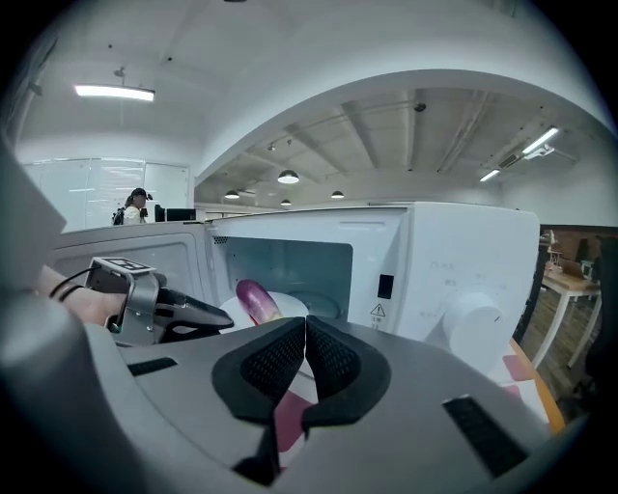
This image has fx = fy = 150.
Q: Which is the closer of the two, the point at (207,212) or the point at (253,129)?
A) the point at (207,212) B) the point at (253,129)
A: B
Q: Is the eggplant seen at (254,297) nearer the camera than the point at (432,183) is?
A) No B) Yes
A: B
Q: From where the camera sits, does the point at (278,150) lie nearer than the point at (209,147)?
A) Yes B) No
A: B
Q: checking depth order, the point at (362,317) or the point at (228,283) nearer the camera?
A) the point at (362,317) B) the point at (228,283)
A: A
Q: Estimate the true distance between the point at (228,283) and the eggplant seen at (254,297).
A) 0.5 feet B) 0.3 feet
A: A
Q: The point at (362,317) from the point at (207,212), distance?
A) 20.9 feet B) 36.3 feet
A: A
